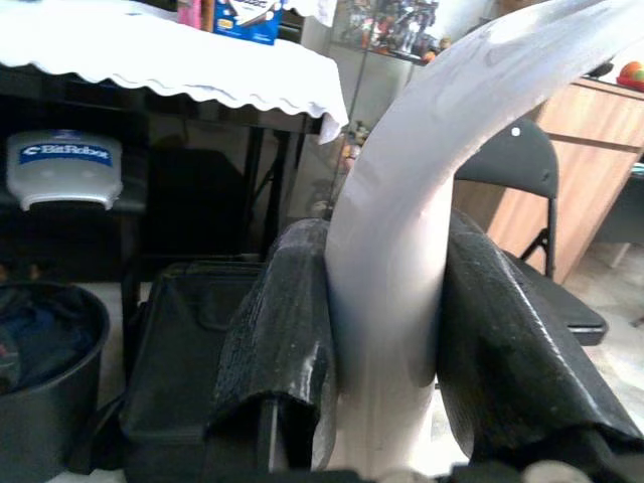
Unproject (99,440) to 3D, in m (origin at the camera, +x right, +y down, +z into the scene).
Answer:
(-0.413, 0.382, 0.730)

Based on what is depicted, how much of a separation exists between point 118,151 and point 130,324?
360 mm

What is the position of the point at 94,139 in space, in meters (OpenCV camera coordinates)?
(-0.451, -0.187, 0.781)

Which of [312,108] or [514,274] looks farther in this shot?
[312,108]

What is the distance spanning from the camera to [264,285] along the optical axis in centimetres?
6.3

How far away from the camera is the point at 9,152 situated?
28.12 inches

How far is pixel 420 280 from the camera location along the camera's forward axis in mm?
62

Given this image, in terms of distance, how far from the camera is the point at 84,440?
0.709 metres

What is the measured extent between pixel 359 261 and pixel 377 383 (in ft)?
0.083

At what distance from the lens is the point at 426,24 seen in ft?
4.118

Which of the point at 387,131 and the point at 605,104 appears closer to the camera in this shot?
the point at 387,131

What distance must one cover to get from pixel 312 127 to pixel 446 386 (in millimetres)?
809

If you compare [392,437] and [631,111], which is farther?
[631,111]

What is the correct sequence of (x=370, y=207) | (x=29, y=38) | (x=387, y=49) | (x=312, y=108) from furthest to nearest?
(x=387, y=49)
(x=312, y=108)
(x=29, y=38)
(x=370, y=207)

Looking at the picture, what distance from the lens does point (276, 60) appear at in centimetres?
75.5

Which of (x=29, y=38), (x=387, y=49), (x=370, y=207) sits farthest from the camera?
(x=387, y=49)

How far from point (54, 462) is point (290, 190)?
0.707 metres

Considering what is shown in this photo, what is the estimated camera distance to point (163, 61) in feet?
2.265

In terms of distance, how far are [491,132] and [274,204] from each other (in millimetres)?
966

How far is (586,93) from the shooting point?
3.863 feet

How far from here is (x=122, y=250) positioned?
78.0 centimetres

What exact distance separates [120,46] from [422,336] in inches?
30.10

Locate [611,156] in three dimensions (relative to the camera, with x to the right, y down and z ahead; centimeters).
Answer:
(98.0, -26.3, 134.4)
